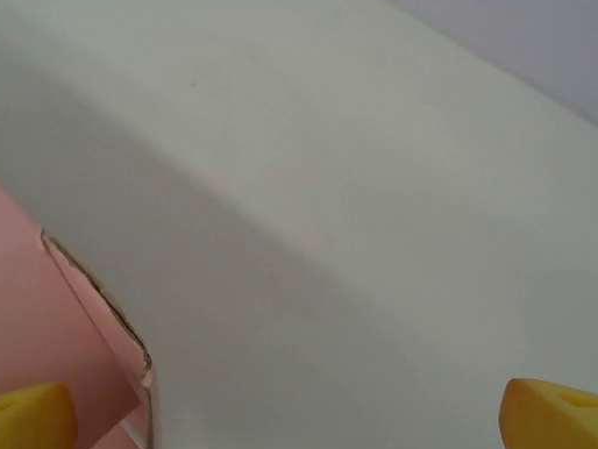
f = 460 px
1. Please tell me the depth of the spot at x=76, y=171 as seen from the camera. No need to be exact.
It's about 27 centimetres away.
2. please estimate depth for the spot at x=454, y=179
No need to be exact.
Its depth is about 34 centimetres.
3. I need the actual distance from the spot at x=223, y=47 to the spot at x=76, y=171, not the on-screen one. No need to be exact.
Around 15 centimetres.
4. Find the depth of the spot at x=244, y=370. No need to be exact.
Close to 23 centimetres.
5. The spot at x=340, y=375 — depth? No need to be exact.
Its depth is about 25 centimetres.
